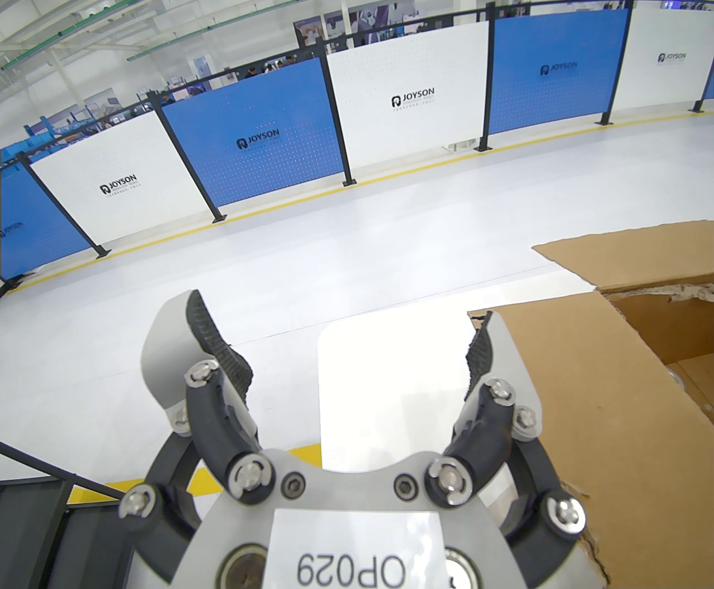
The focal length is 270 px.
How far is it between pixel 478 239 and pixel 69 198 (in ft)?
11.93

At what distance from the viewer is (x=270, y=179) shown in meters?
2.63

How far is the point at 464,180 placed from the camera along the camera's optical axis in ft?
7.48

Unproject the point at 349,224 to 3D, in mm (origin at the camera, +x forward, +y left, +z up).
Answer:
(2114, -32, 592)

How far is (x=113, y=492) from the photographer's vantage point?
2.596ft

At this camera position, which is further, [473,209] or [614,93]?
[614,93]

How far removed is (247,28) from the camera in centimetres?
647.3

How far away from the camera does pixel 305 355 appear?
4.213ft

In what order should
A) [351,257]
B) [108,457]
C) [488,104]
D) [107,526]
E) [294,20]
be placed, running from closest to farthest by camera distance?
[107,526] < [108,457] < [351,257] < [488,104] < [294,20]

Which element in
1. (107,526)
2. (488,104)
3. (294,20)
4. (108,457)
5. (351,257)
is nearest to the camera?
(107,526)

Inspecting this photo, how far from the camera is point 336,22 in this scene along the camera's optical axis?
22.214 ft

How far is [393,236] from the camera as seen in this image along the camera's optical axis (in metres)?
1.87

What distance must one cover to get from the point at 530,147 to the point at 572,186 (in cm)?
97.7

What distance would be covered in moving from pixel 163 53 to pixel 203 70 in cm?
97.7

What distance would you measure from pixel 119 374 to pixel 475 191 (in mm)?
2728

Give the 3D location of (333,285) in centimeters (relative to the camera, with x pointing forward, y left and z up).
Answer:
(160.4, 6.9, 8.1)

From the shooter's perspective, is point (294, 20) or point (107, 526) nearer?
point (107, 526)

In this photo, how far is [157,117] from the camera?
217.8 cm

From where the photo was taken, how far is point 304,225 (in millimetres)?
2267

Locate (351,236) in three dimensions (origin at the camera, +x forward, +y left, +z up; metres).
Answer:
(1.969, -0.042, 0.461)

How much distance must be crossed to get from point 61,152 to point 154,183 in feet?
2.61

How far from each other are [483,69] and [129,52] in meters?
8.24

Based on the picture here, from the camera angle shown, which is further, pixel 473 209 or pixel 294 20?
pixel 294 20
